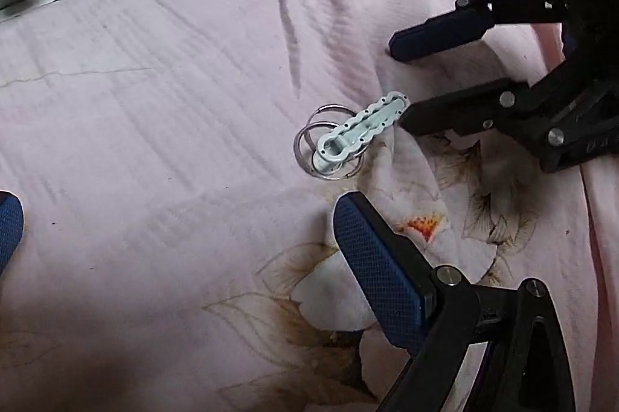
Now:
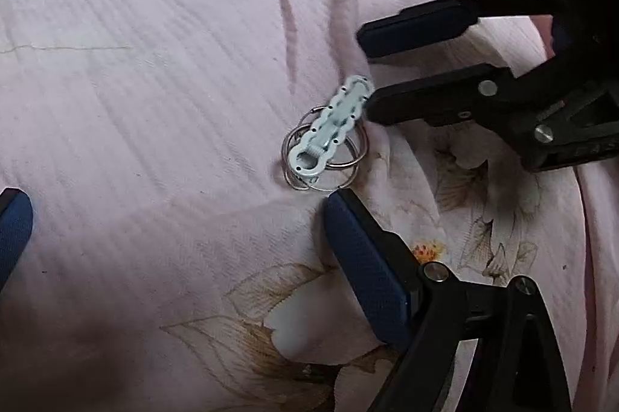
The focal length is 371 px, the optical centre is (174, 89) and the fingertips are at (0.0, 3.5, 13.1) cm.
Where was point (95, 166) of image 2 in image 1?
[129, 172]
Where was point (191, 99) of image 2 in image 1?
[208, 108]
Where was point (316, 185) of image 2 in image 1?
[327, 173]
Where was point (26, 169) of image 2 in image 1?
[67, 180]
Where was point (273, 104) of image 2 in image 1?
[282, 107]
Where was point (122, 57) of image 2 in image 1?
[143, 76]
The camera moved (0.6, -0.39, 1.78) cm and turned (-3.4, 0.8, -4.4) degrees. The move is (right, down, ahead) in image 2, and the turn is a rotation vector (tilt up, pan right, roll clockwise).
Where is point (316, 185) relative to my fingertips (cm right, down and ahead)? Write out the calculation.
Match in image 1: (327, 173)
Lens distortion: large, but it has little effect on this depth
Corrected for the turn = (327, 173) rotated by (3.4, -0.8, 4.4) degrees = (313, 161)
Shift in y = 161 - 185 = -24 px
Pixels from centre = 161 - 89 = 72 px
Depth = (focal length * move down - pixels from centre * move ahead) / shift = (371 * (-0.39) - 72 * 1.78) / (-24) = (-144.69 - 128.16) / (-24) = -272.85 / (-24) = 11.4 cm
Right of the camera ≈ 4.7 cm
Down from the camera ≈ 3.2 cm
Offset = (right, down, depth) - fingertips = (4.7, 3.2, 11.4) - (0.0, 3.5, 13.1) = (4.7, -0.3, -1.7) cm
If I closed now, would that point be between the fingertips? maybe
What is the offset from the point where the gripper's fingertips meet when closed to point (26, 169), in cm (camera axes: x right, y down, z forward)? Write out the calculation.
Match in image 1: (67, 180)
Lens distortion: too large to triangulate
Depth by eye ≈ 11.6 cm
Right of the camera ≈ -5.0 cm
Down from the camera ≈ 2.7 cm
Offset = (right, down, depth) - fingertips = (-5.0, 2.7, 11.6) - (0.0, 3.5, 13.1) = (-5.0, -0.8, -1.5) cm
If I closed now, would that point be between the fingertips? maybe
